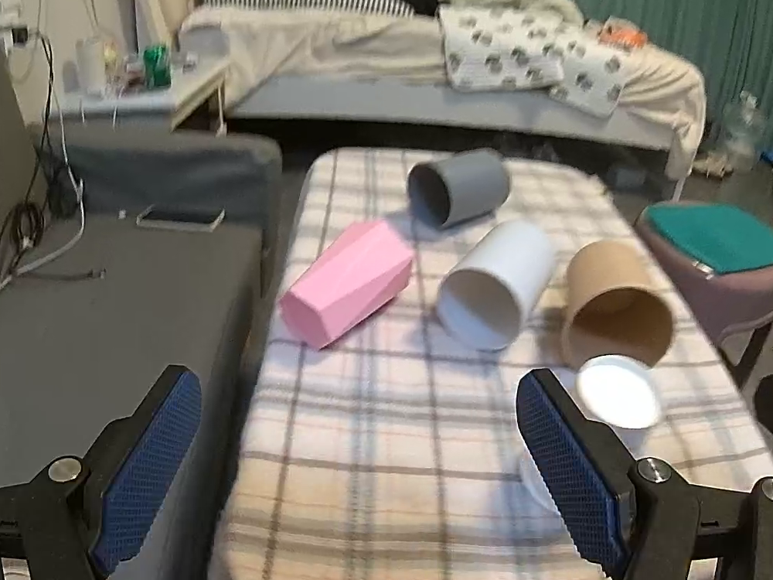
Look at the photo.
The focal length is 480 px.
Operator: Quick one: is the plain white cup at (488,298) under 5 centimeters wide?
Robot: no
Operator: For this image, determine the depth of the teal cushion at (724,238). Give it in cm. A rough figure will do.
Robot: about 60 centimeters
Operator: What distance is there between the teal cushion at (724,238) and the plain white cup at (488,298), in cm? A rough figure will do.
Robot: about 55 centimeters
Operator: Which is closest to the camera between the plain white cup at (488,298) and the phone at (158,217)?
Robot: the plain white cup
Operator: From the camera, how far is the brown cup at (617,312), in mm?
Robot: about 363 millimeters
